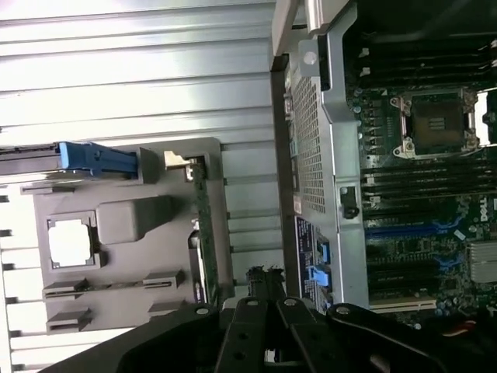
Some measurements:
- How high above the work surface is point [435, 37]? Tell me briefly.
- Its height is 1.7 cm.
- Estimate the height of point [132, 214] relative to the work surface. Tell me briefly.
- Its height is 14.5 cm.
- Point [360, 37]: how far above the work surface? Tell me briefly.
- It's 3.1 cm up.
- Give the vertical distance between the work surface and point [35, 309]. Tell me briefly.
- Its height is 0.0 cm.
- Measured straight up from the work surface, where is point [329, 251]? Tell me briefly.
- Its height is 14.5 cm.
